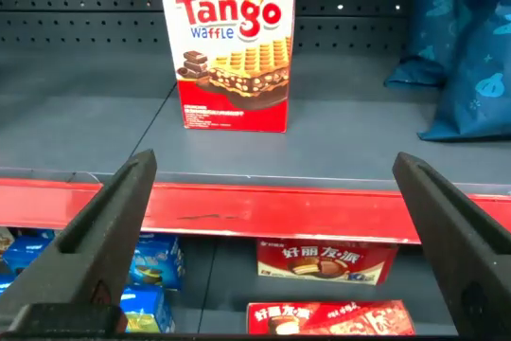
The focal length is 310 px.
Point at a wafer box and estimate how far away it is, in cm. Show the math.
Position in the image: (230, 34)
Opposite edges: (174, 65), (290, 65)
Span in pixels = 290 - 174 = 116 px
Real span ≈ 10.3 cm
Depth = focal length * real span / span in pixels = 310 * 10.3 / 116 = 27.5 cm
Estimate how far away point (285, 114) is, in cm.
30.0
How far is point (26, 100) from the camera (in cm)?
36.1
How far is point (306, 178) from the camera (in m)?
0.245
